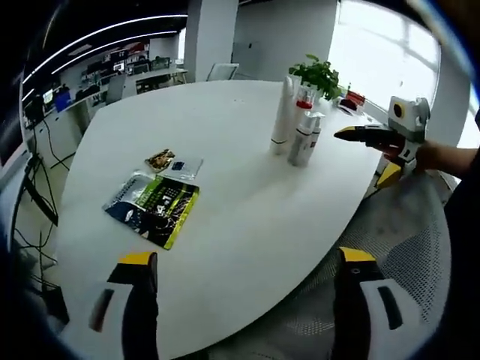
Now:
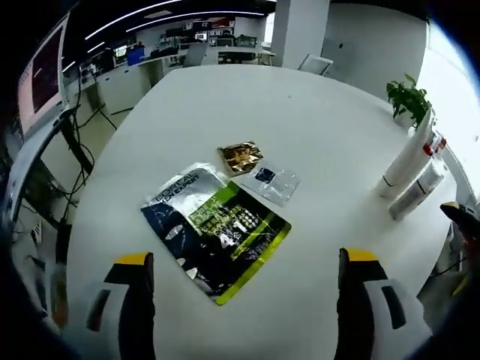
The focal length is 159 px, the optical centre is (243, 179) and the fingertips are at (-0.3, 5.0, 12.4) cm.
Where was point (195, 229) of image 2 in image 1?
[141, 208]
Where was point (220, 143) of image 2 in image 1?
[146, 156]
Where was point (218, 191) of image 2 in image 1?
[150, 183]
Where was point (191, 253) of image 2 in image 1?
[142, 223]
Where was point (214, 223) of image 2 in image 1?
[151, 201]
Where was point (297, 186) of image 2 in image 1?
[201, 164]
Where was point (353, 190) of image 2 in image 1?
[248, 156]
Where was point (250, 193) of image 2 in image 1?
[170, 178]
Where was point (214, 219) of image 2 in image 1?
[151, 199]
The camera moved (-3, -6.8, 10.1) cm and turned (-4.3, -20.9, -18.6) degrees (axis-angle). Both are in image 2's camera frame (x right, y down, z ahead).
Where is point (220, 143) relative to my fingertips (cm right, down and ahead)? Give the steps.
Match in image 1: (146, 156)
Lens distortion: too large to triangulate
Depth by eye ≈ 26.3 cm
Right of the camera ≈ -3.9 cm
Down from the camera ≈ -6.1 cm
From the fingertips = (right, down, depth) - fingertips = (-3.9, -6.1, 26.3) - (-0.3, 5.0, 12.4) = (-3.6, -11.1, 13.9) cm
Between the fingers? no
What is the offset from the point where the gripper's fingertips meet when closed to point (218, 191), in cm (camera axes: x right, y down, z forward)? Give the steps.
Match in image 1: (150, 183)
Lens distortion: too large to triangulate
Depth by eye ≈ 19.9 cm
Right of the camera = (x - centre x) · depth / focal length = (218 - 243) · 19.9 / 159 = -3.1 cm
Down from the camera = (y - centre y) · depth / focal length = (191 - 179) · 19.9 / 159 = 1.5 cm
From the fingertips = (right, down, depth) - fingertips = (-3.1, 1.5, 19.9) - (-0.3, 5.0, 12.4) = (-2.8, -3.5, 7.5) cm
Between the fingers? no
